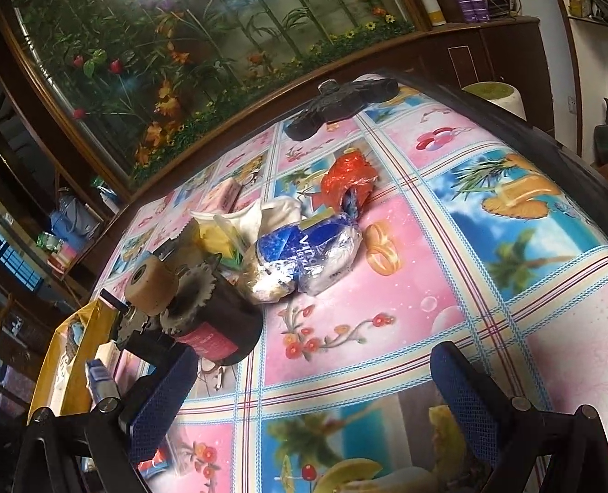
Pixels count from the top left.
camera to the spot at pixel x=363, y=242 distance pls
0.210 m from the camera.
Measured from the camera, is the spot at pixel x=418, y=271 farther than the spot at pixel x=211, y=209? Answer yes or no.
No
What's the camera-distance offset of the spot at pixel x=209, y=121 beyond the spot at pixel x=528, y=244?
1.120 m behind.
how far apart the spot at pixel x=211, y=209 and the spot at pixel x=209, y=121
Roughly 1.104 m in a straight line.
